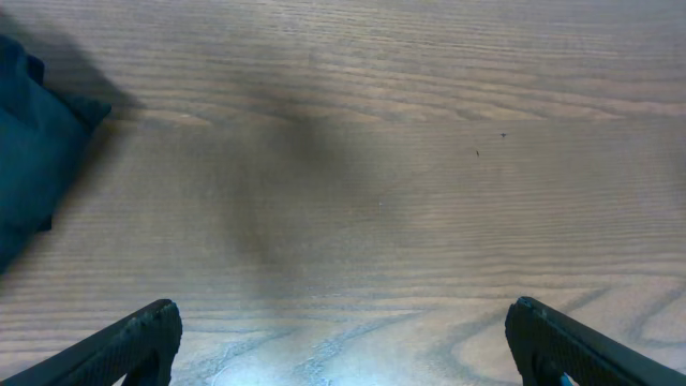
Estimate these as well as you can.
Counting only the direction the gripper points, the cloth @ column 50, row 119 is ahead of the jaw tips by 13.6 cm.
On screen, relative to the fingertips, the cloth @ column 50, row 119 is higher.
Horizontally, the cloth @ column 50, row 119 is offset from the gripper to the left.
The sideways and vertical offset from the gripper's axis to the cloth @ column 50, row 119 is 17.9 cm left and 2.1 cm up.
